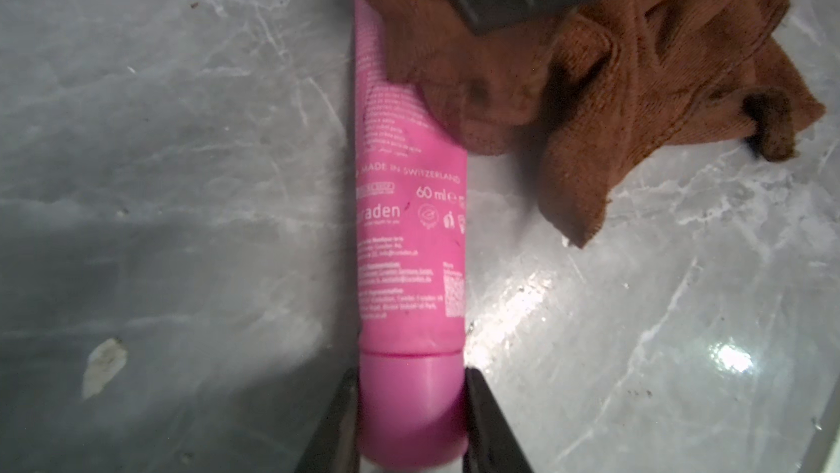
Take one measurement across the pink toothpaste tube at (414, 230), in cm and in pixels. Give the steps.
Actual span ~ 3.1 cm
Endpoints: (357, 231), (465, 230)
Apparent span = sqrt((465 - 357)**2 + (231 - 230)**2) = 108 px
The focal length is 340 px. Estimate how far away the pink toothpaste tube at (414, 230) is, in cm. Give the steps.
Depth = focal length * actual span / apparent span = 340 * 3.1 / 108 = 9.8 cm
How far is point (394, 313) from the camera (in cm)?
8.4
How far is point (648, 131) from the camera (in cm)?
13.4
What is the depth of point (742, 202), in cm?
15.3
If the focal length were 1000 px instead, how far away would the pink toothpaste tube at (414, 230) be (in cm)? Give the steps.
Depth = focal length * actual span / apparent span = 1000 * 3.1 / 108 = 28.7 cm
